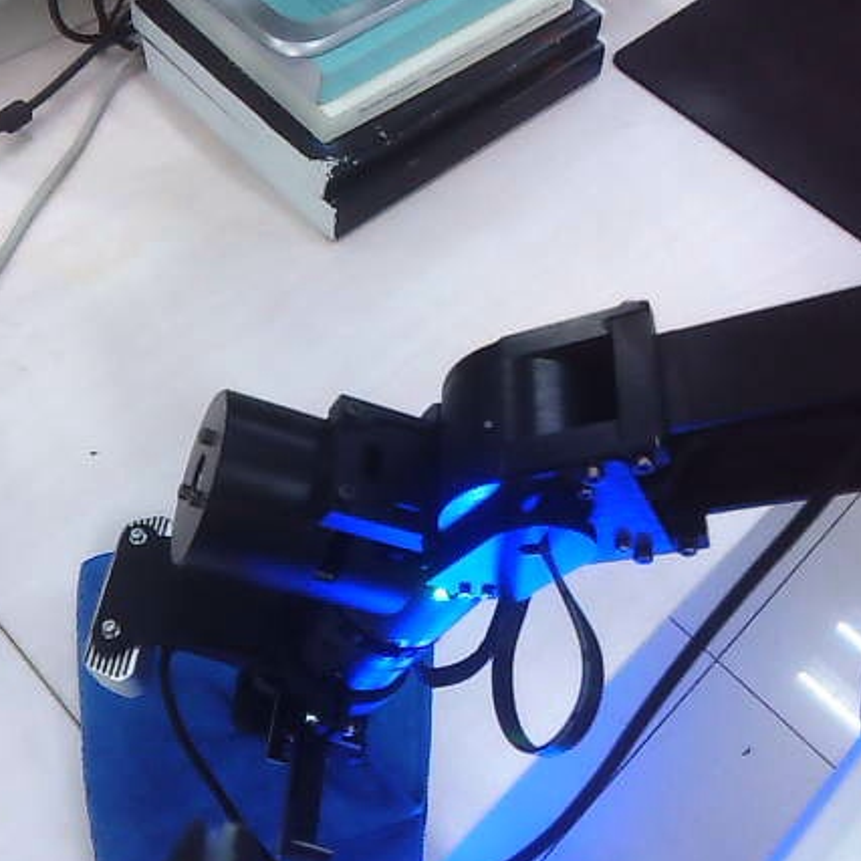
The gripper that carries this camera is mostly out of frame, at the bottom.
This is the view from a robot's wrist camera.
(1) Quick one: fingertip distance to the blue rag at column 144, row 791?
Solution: 0.369 meters
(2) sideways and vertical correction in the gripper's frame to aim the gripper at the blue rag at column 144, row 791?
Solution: left by 0.071 meters, then down by 0.267 meters
